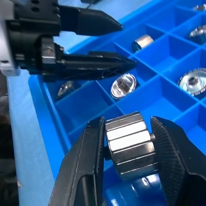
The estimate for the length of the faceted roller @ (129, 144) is 35mm.
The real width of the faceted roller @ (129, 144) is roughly 24mm.
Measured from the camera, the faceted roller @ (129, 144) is 88mm away.
